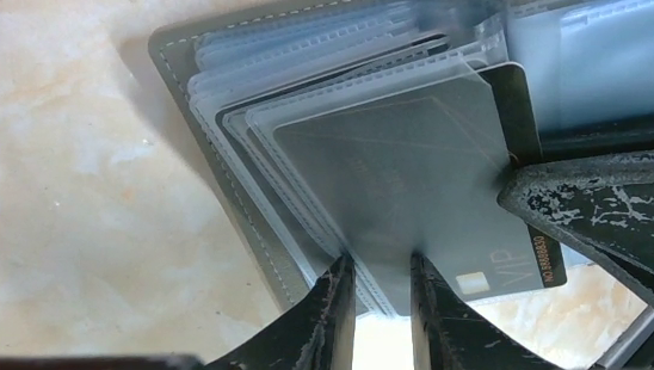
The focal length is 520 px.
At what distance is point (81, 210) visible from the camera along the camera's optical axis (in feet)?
0.442

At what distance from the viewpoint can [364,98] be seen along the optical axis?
0.353ft

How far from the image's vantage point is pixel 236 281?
0.508ft

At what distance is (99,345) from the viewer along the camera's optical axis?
141 mm

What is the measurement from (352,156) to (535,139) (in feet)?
0.134

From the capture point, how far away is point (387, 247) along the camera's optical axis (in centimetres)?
14.2

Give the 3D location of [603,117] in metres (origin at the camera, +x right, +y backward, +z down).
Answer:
(0.059, -0.105, -0.014)

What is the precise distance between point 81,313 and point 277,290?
5.3 cm

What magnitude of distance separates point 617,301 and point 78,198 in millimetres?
242

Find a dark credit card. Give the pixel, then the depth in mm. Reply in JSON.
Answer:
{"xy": [523, 257], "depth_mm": 139}

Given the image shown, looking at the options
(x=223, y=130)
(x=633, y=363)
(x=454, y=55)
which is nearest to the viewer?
(x=454, y=55)

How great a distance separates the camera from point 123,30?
5.28 inches

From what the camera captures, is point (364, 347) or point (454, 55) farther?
point (364, 347)

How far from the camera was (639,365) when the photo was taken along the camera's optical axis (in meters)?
0.251

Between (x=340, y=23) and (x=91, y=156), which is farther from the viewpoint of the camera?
(x=91, y=156)

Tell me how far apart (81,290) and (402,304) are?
89mm

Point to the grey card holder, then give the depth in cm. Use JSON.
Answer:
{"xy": [215, 53], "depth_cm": 11.9}

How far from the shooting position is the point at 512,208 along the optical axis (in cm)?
11.2

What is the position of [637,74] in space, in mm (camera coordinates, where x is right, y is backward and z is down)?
(62, -96, -22)
